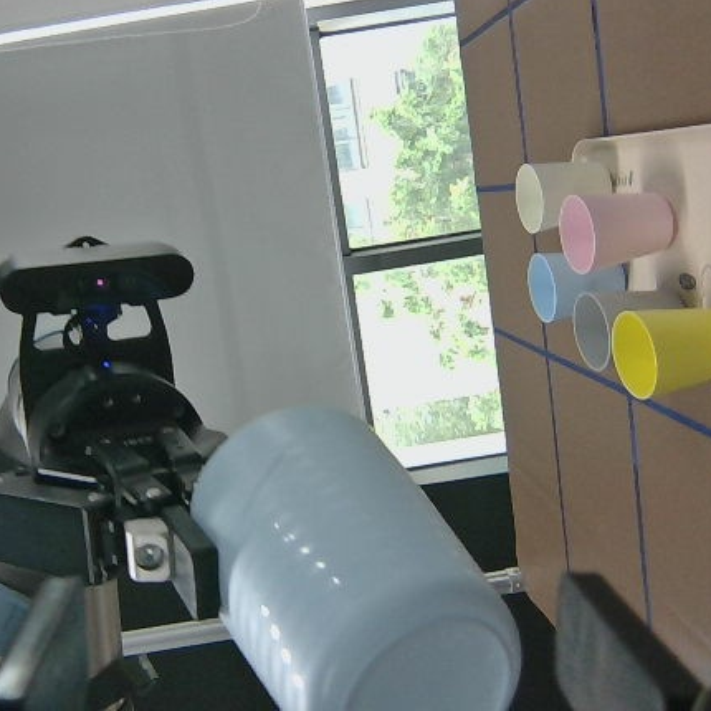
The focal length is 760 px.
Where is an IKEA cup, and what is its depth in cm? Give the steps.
Position in the image: (610, 230)
Edges: (615, 193), (618, 263)
Size in the image = √((618 − 615)² + (263 − 193)²) = 70 px
Real size ≈ 6.5 cm
Depth = focal length × real size / size in the image = 760 × 6.5 / 70 = 70.6 cm
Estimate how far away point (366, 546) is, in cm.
19.6
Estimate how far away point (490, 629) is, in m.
0.188
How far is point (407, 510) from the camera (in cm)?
21.0
